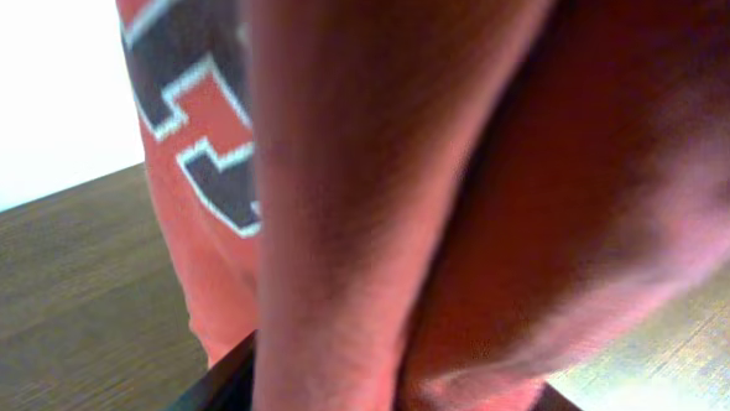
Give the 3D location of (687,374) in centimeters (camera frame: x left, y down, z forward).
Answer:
(-31.8, 16.7, 38.6)

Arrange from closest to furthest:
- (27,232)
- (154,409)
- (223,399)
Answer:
1. (223,399)
2. (154,409)
3. (27,232)

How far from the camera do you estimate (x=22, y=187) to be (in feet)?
1.40

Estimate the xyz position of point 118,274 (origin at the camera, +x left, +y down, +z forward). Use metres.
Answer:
(0.247, 0.069, 0.403)

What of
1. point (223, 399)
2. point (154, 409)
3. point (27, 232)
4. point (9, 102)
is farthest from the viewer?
point (27, 232)

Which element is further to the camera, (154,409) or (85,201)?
(85,201)

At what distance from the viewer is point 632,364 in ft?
1.27

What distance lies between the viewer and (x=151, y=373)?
0.35 meters

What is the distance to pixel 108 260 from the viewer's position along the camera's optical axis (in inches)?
16.17

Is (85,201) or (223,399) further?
(85,201)

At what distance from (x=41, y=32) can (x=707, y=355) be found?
0.69m

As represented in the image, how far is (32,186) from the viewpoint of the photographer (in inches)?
17.04

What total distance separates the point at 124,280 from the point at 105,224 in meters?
0.07

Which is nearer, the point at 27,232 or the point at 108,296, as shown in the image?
the point at 108,296

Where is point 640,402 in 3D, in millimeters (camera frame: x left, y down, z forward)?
(-258, 185, 368)

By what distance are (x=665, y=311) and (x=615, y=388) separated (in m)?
0.12

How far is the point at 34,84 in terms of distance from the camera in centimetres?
36.4

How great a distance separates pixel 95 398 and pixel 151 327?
0.07 meters

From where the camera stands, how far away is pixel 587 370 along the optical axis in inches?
15.00

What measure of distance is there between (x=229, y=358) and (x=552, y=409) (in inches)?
2.23

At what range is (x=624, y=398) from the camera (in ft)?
1.21

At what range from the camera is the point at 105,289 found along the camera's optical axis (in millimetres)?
393

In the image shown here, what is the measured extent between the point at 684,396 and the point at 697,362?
44mm
